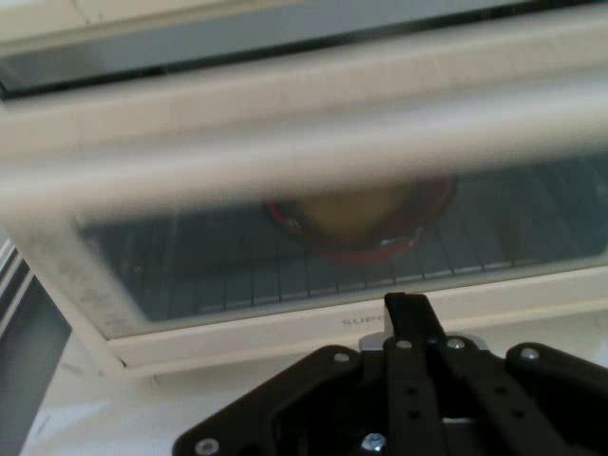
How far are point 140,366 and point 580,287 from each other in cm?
33.7

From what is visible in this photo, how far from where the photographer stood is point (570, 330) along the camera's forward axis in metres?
0.439

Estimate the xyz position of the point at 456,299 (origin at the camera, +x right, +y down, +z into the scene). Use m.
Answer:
(0.116, 0.056, 0.442)

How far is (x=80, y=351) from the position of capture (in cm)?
52.1

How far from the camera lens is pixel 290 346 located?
1.462 feet

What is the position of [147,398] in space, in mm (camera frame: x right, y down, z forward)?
(-128, 140, 471)

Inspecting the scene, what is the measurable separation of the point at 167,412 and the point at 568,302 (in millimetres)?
321

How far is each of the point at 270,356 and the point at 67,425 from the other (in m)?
0.169

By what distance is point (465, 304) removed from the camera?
44.2 cm

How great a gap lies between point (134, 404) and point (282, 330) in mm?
141

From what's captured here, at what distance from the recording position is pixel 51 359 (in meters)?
0.518

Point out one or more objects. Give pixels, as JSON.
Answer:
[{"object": "red bowl", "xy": [361, 224]}, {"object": "oven rack", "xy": [237, 275]}]

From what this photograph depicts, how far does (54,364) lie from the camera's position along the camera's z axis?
0.514m

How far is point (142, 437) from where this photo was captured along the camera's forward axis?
44.7 cm

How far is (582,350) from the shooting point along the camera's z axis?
42.9 cm
